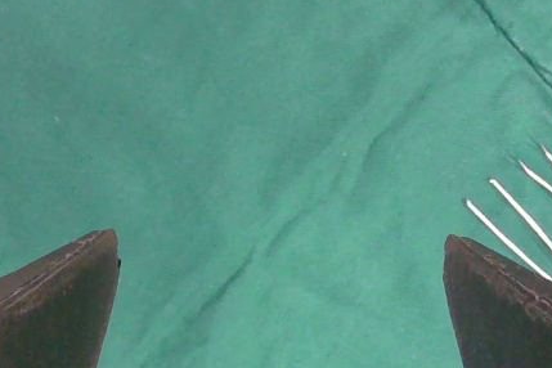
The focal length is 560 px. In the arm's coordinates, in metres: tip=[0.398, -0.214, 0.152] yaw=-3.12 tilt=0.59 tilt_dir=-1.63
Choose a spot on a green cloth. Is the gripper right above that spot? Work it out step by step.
Green cloth: at (214, 57)
Where the gripper would land: (268, 138)
Gap right in the picture ≈ -0.025 m
Gap up in the picture ≈ 0.040 m
Picture right, in the arm's axes = (cos(yaw), sin(yaw)) = (cos(-3.12), sin(-3.12)) = (-1.000, -0.022)
Picture up, in the arm's axes = (-sin(yaw), cos(yaw)) = (0.022, -1.000)
Move = gap right × picture right + gap up × picture up = -0.025 × (-1.000, -0.022) + 0.040 × (0.022, -1.000) = (0.026, -0.039) m
New position = tip + move = (0.398, -0.214) + (0.026, -0.039) = (0.424, -0.253) m
Length of the move = √(0.026² + (-0.039)²) = 0.047 m
Lined up (within 0.02 m)? 0.047 ≥ 0.02, so no
